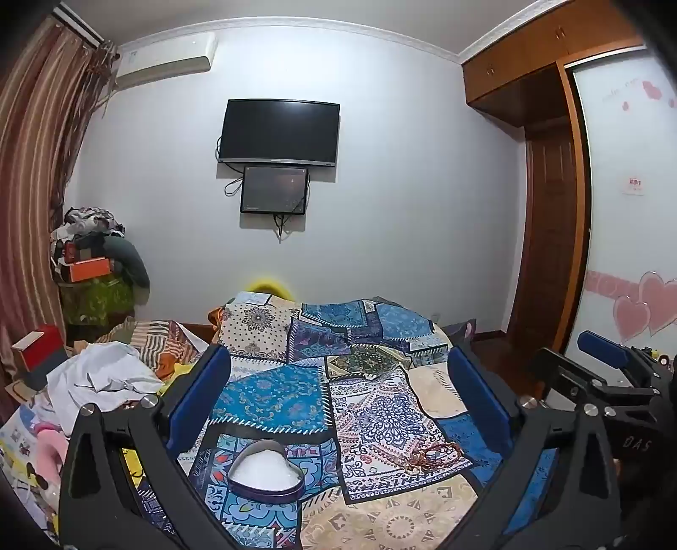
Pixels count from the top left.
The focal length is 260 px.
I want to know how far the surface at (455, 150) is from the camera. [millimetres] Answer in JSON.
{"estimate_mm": 1708}
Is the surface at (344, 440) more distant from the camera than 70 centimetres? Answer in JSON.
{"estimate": false}
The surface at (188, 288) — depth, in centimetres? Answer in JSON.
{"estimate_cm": 154.9}
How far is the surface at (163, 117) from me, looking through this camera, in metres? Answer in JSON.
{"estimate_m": 1.267}
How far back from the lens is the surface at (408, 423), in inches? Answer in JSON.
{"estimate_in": 14.3}
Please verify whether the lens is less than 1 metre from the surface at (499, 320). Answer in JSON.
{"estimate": false}
